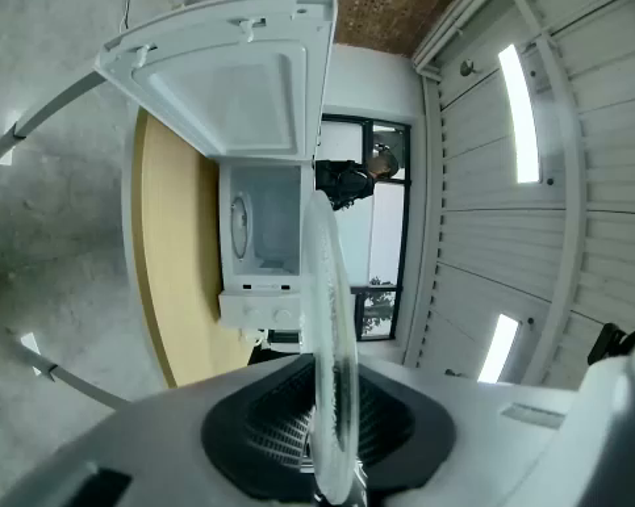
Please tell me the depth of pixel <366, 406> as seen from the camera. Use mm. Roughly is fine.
74mm or so.
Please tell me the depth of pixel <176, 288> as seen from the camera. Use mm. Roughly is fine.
317mm or so.
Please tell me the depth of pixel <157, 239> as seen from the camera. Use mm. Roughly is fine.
264mm or so.
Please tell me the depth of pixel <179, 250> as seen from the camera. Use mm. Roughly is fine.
327mm or so.
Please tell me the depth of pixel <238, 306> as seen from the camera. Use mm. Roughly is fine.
482mm or so.
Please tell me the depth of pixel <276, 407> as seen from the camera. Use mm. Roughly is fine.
69mm or so.
